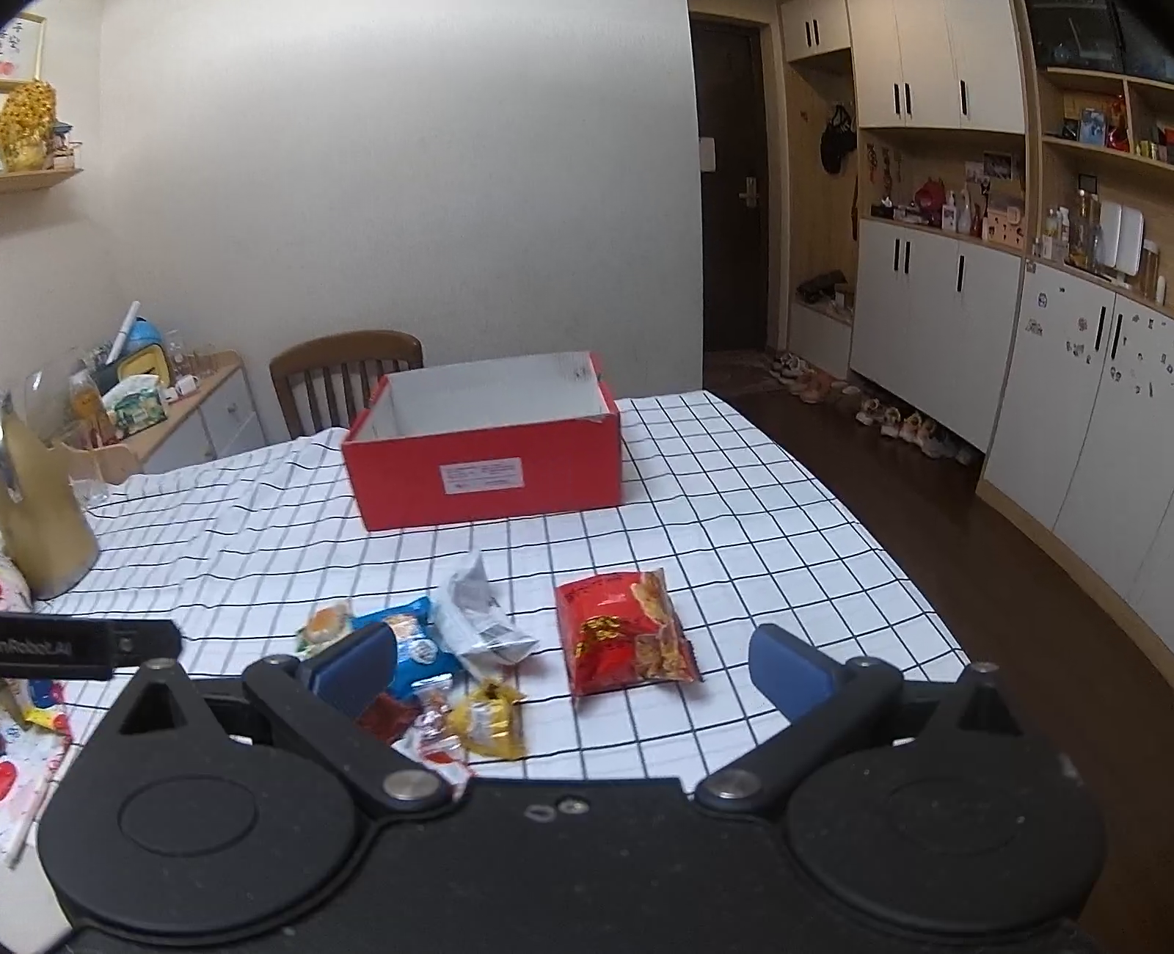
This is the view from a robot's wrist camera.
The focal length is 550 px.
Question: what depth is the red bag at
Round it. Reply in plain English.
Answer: Estimated at 14 inches.

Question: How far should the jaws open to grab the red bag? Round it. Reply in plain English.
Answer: Approximately 3 inches.

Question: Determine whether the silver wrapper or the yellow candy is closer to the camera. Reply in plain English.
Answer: The yellow candy, I think.

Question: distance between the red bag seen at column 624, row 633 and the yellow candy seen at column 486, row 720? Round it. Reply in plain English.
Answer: About 4 inches apart.

